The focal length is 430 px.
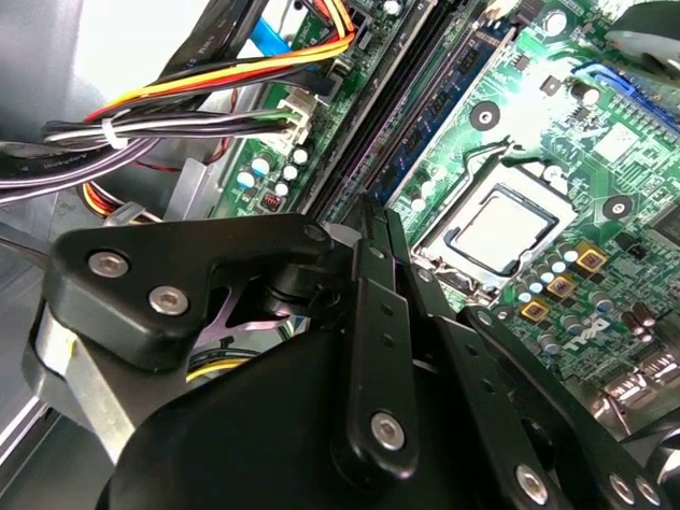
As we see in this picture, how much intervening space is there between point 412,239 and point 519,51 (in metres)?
0.09

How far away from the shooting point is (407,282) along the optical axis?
12.7cm

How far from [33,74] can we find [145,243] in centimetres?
17.4

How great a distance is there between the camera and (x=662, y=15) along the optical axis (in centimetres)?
11.1

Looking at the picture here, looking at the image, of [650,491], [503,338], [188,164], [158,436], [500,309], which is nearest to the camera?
[158,436]

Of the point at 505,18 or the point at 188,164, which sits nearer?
the point at 505,18

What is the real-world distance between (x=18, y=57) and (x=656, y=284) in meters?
0.32

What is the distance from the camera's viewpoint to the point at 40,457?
198 mm

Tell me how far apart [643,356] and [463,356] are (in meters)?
0.20

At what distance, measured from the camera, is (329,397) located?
75 mm

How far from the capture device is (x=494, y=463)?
0.07m

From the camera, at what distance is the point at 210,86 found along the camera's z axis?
126 mm

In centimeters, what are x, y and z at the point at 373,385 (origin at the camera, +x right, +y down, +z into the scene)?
(0.6, 2.2, 7.3)

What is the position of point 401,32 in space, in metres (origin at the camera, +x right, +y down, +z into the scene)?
(0.022, -0.079, 0.151)

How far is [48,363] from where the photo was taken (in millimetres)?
81

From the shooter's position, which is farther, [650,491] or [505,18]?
[505,18]

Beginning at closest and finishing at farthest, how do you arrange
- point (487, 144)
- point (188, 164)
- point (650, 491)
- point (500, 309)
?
point (650, 491) → point (487, 144) → point (188, 164) → point (500, 309)

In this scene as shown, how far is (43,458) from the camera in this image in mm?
199

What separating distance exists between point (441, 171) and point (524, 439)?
0.429ft

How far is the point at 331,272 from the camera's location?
11.7cm

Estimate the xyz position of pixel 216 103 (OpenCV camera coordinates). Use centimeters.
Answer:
(-5.5, -6.7, 18.8)

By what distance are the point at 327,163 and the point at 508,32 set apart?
0.262ft

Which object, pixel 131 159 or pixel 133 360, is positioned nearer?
pixel 133 360
